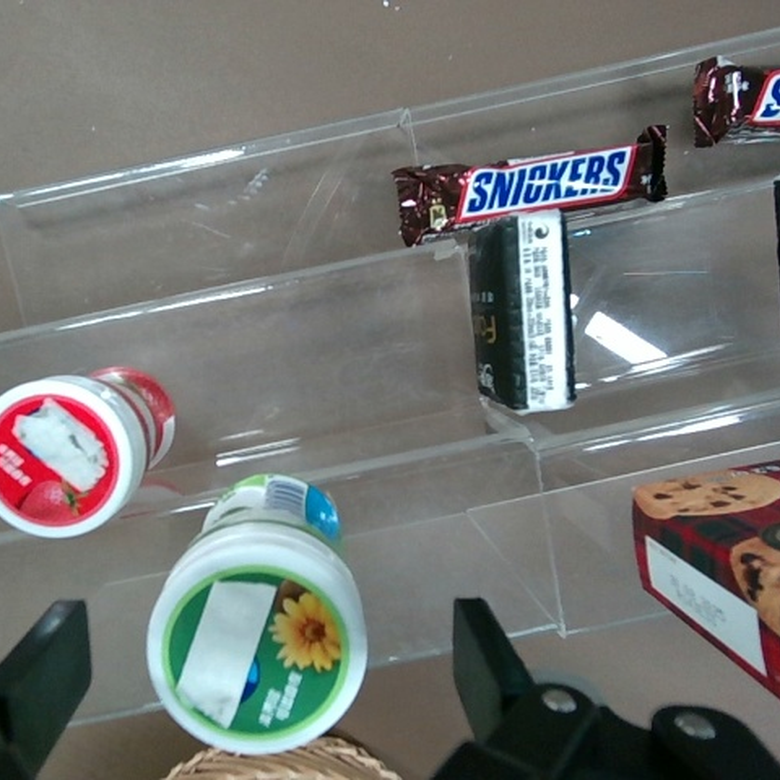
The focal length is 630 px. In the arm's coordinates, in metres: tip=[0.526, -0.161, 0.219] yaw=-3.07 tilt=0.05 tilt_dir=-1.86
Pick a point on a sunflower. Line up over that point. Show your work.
Sunflower: at (257, 637)
Spot straight below the gripper: (273, 606)
Error right in the picture ≈ -0.003 m
Error up in the picture ≈ -0.006 m
Picture right, in the arm's axes = (cos(yaw), sin(yaw)) = (cos(-3.07), sin(-3.07)) = (-0.997, -0.072)
Picture up, in the arm's axes = (-sin(yaw), cos(yaw)) = (0.072, -0.997)
Move = error right × picture right + error up × picture up = -0.003 × (-0.997, -0.072) + (-0.006) × (0.072, -0.997) = (0.003, 0.006) m
New position = tip + move = (0.526, -0.161) + (0.003, 0.006) = (0.529, -0.155) m
Distance to move = √(0.003² + 0.006²) = 0.007 m
Lined up to begin with (within 0.02 m)? 0.007 < 0.02, so yes
